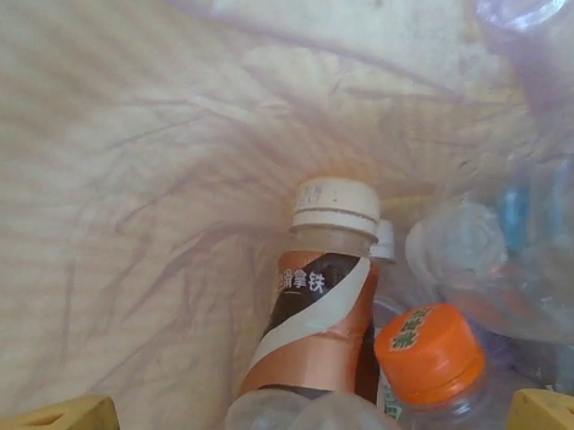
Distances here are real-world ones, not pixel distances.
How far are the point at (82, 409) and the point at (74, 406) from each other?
0.3cm
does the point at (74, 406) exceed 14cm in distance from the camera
no
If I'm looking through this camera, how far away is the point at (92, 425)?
8.4cm
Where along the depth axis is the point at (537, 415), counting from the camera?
7.9cm
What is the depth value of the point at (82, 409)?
8.3cm
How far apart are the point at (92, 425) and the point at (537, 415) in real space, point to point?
7.7cm
